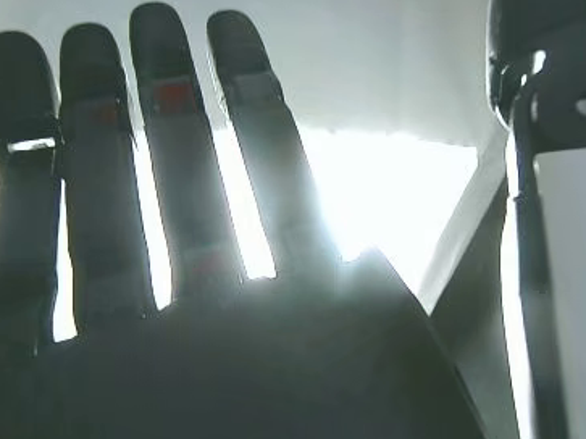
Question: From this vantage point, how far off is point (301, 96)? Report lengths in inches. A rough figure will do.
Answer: Point (301, 96) lies at roughly 17in from the camera.

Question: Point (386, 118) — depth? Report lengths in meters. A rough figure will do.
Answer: In camera coordinates, point (386, 118) has a depth of 0.46m.

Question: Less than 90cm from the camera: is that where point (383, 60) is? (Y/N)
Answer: Y.

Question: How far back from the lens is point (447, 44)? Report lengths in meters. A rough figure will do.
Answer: From the lens, point (447, 44) is about 0.47m away.

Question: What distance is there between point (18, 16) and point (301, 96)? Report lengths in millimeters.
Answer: The direct distance between point (18, 16) and point (301, 96) works out to 206mm.

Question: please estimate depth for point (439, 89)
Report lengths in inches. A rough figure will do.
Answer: Point (439, 89) appears at a camera distance of 19in.

